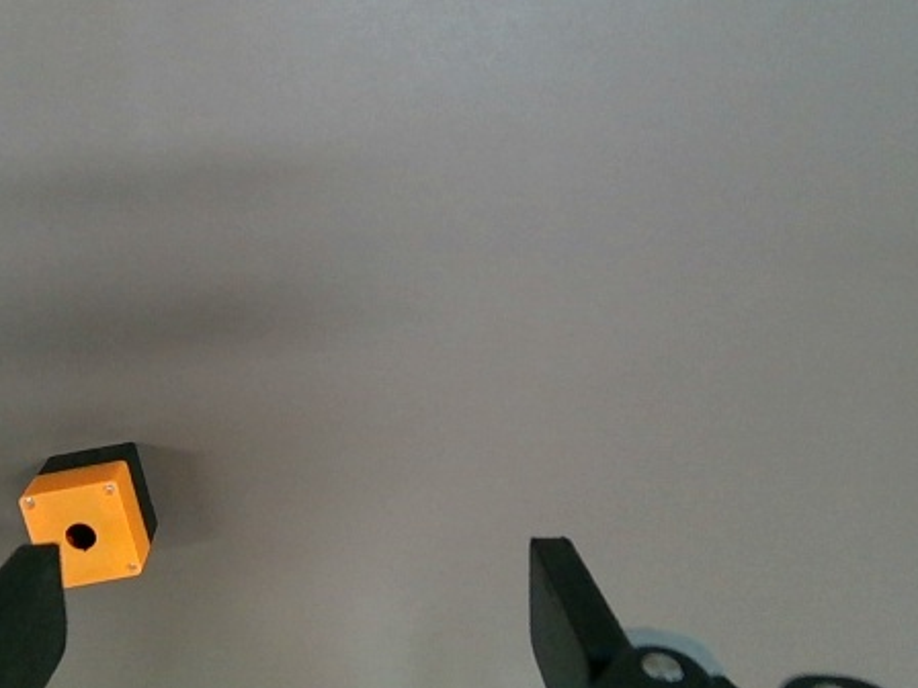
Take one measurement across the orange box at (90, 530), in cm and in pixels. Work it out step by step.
Physical span ≈ 9.7 cm
Edge pixels: (76, 452), (100, 581)
Apparent span = √((100 - 76)² + (581 - 452)²) = 131 px
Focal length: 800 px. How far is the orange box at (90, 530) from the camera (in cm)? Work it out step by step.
Depth = focal length · physical span / apparent span = 800 · 9.7 / 131 = 59.2 cm
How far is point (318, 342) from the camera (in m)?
0.603
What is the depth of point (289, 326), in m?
0.599
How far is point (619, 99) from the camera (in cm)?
56.5
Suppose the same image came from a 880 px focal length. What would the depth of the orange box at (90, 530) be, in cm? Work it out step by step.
Depth = focal length · physical span / apparent span = 880 · 9.7 / 131 = 65.2 cm
